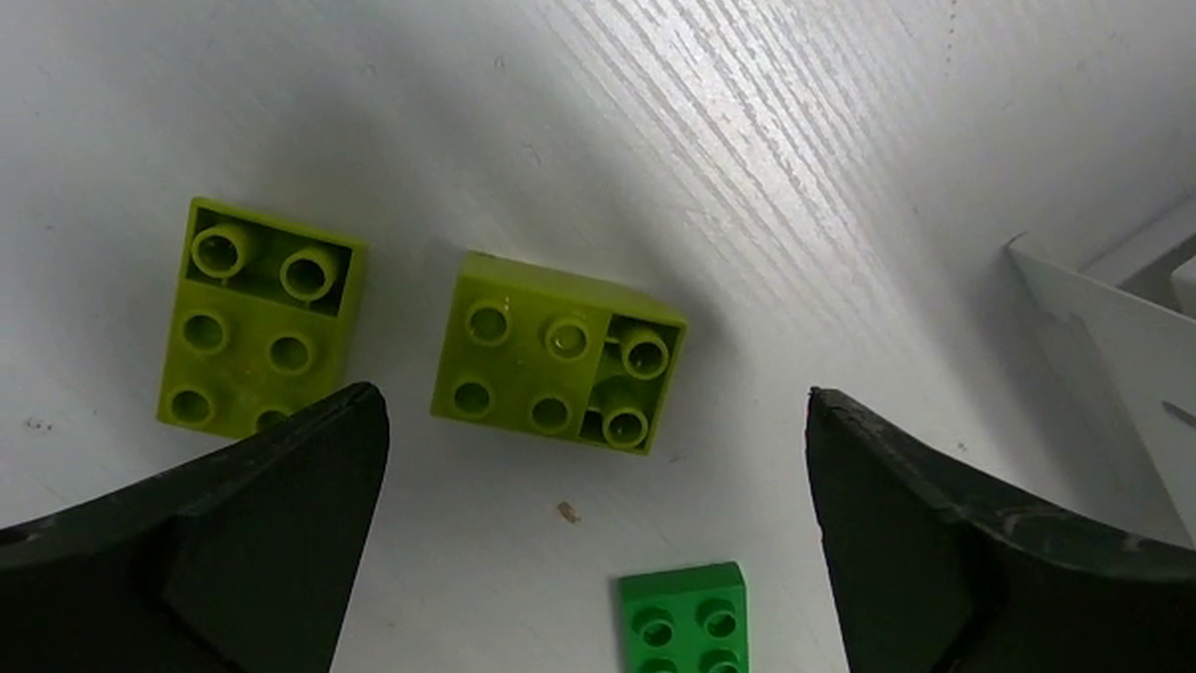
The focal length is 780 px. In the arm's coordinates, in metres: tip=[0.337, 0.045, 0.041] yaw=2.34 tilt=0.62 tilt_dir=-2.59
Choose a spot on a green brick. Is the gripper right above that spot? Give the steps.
Green brick: at (267, 284)
Spot straight below the gripper: (587, 385)
Error right in the image ≈ -0.060 m
Error up in the image ≈ 0.022 m
Image right, in the arm's axes = (cos(yaw), sin(yaw)) = (cos(2.34), sin(2.34)) = (-0.696, 0.718)
Image up, in the arm's axes = (-sin(yaw), cos(yaw)) = (-0.718, -0.696)
Move = error right × image right + error up × image up = -0.060 × (-0.696, 0.718) + 0.022 × (-0.718, -0.696) = (0.026, -0.058) m
Target = tip + move = (0.337, 0.045) + (0.026, -0.058) = (0.363, -0.013) m
Distance to move = √(0.026² + (-0.058)²) = 0.064 m
Lined up (within 0.02 m)? 0.064 ≥ 0.02, so no
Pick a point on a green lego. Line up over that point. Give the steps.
Green lego: at (682, 616)
Spot straight below the gripper: (587, 385)
Error right in the image ≈ 0.025 m
Error up in the image ≈ -0.069 m
Image right, in the arm's axes = (cos(yaw), sin(yaw)) = (cos(2.34), sin(2.34)) = (-0.696, 0.718)
Image up, in the arm's axes = (-sin(yaw), cos(yaw)) = (-0.718, -0.696)
Move = error right × image right + error up × image up = 0.025 × (-0.696, 0.718) + (-0.069) × (-0.718, -0.696) = (0.032, 0.066) m
Target = tip + move = (0.337, 0.045) + (0.032, 0.066) = (0.369, 0.111) m
Distance to move = √(0.032² + 0.066²) = 0.073 m
Already lined up (within 0.02 m)? 0.073 ≥ 0.02, so no
